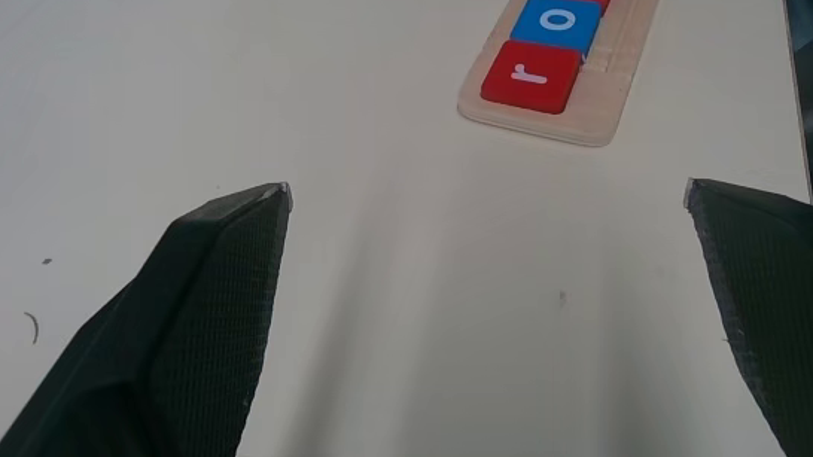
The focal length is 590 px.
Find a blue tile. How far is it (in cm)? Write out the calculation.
Pixel: (551, 21)
Edge pixels: (521, 12), (594, 31)
Span in pixels = √((594 − 521)² + (31 − 12)²) = 75 px
Physical span ≈ 3.0 cm
Depth = focal length × physical span / span in pixels = 590 × 3.0 / 75 = 23.6 cm
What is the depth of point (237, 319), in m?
0.078
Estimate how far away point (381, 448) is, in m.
0.146
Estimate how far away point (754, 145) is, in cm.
18.6
